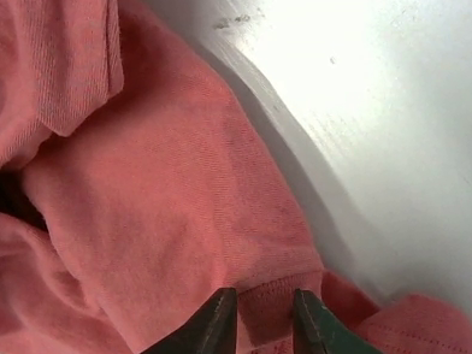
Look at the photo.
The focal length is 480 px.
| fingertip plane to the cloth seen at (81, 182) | 4.3 centimetres |
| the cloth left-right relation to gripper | left |
